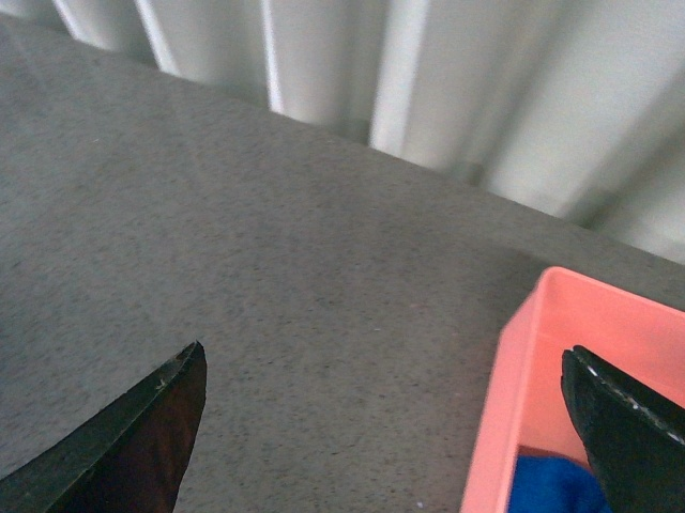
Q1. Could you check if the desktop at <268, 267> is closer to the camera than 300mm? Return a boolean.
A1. false

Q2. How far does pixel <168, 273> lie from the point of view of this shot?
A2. 424mm

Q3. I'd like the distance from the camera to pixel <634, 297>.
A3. 322mm

